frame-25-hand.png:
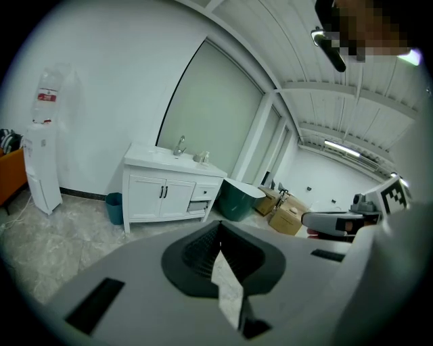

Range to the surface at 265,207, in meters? 2.1
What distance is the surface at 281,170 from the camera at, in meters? 3.6
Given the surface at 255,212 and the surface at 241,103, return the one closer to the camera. surface at 241,103
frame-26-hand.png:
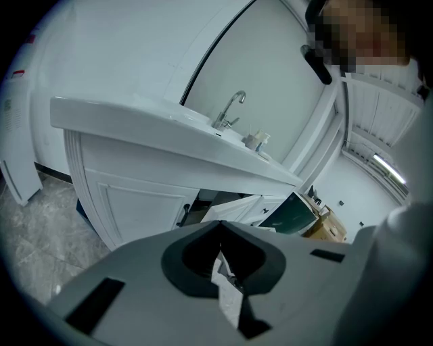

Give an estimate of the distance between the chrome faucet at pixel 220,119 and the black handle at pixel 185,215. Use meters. 0.5
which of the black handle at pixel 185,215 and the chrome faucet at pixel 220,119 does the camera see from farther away chrome faucet
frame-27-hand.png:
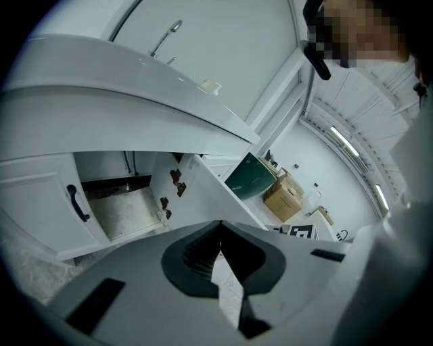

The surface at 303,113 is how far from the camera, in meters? 2.9
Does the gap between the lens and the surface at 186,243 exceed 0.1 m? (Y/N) N
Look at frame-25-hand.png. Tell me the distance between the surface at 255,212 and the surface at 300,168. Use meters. 3.4
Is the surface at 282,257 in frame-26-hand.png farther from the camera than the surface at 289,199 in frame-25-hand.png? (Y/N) N
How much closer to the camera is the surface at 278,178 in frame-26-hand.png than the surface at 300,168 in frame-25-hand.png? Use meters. 3.5
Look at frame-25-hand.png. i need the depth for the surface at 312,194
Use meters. 3.4
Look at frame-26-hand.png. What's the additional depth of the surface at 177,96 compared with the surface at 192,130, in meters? 0.3
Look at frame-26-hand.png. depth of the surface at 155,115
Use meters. 0.1
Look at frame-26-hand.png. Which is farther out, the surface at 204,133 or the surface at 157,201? surface at 157,201
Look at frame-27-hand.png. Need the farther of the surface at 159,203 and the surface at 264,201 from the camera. surface at 264,201
